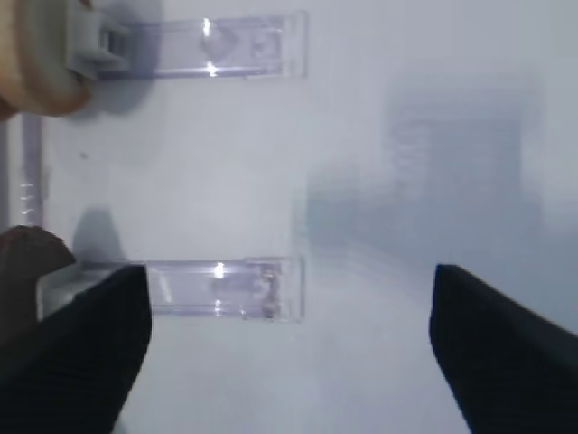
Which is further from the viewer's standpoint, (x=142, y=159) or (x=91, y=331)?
(x=142, y=159)

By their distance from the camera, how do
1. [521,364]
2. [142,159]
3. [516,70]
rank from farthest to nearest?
[142,159] > [516,70] > [521,364]

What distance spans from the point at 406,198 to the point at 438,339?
0.150m

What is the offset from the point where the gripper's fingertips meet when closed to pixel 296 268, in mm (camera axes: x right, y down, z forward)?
(4, 15, 146)

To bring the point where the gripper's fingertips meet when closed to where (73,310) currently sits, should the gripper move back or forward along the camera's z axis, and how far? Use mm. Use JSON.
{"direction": "back", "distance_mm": 30}

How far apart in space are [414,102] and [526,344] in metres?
0.195

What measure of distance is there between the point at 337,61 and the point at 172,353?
0.675 feet

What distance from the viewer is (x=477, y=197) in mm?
255

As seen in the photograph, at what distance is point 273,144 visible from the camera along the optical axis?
10.37 inches

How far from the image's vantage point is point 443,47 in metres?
0.250

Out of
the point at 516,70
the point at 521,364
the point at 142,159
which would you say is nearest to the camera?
the point at 521,364

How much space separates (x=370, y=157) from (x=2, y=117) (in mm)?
195

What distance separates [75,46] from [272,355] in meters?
0.207

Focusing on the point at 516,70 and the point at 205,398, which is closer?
the point at 516,70

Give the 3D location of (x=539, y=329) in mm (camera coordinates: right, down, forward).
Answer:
(47, 24, 85)

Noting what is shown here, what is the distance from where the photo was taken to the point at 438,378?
0.875 feet

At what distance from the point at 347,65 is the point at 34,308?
0.705 ft

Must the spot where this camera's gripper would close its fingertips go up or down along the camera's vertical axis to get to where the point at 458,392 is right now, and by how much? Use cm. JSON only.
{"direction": "down", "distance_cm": 2.0}

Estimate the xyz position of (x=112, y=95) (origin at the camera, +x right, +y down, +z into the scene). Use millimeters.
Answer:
(-109, -66, 271)

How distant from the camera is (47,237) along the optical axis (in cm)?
24.5

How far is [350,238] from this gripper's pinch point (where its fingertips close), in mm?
146

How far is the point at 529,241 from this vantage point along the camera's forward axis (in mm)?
254

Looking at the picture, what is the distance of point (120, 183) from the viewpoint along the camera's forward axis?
275 mm

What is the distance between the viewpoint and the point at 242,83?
26.2 cm

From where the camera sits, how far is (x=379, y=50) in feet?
0.831

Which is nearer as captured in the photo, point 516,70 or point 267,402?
point 516,70

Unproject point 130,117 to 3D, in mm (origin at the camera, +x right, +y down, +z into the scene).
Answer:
(-99, -52, 271)
